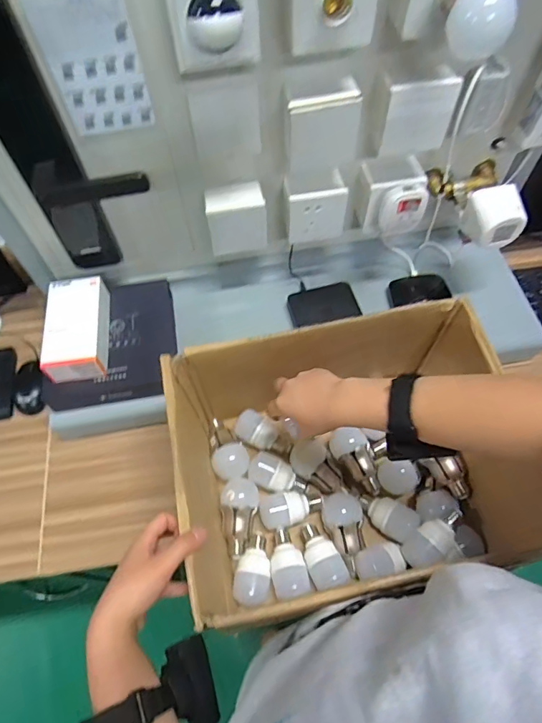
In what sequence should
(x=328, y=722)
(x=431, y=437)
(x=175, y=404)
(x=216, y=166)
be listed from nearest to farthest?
(x=328, y=722) < (x=431, y=437) < (x=175, y=404) < (x=216, y=166)

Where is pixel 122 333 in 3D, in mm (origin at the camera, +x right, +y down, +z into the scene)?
(-242, -44, 728)

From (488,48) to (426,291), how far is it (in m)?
0.436

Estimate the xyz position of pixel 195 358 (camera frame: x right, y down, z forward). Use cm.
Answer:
(-9.6, -0.3, 56.9)

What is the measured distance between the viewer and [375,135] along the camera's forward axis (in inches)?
24.85

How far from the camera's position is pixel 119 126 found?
589mm

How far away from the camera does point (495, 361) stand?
532 mm

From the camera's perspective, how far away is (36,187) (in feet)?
1.945

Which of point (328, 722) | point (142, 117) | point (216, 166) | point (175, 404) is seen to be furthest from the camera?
point (216, 166)

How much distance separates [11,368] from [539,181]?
1138 mm

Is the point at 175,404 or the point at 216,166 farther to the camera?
the point at 216,166

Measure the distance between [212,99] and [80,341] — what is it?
373mm

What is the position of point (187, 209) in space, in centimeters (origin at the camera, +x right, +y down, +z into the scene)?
(-13.4, -24.2, 72.2)

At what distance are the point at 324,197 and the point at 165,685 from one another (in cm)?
62.9

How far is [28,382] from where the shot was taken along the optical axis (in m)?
0.807

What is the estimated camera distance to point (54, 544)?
0.682m

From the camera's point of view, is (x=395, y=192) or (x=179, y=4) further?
(x=395, y=192)

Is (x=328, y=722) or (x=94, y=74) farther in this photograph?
(x=94, y=74)

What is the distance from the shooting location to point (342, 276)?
0.846m

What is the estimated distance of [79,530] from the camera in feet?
2.315

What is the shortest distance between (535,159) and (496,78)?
0.207 meters

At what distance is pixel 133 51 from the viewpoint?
52.2 centimetres

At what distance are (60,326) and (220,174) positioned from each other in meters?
0.331
